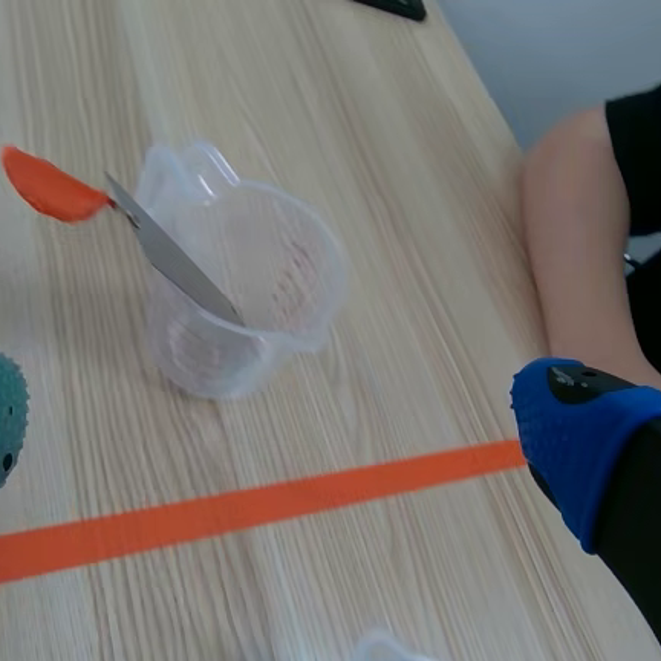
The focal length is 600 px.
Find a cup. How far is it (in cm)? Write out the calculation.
Position in the image: (260, 244)
Edges: (236, 175), (253, 390)
Size in the image = √((253 - 236)² + (390 - 175)²) = 216 px
Actual size ≈ 11.1 cm
Depth = focal length × actual size / size in the image = 600 × 11.1 / 216 = 30.8 cm
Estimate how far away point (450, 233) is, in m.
0.494
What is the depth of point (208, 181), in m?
0.296
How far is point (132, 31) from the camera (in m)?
0.448
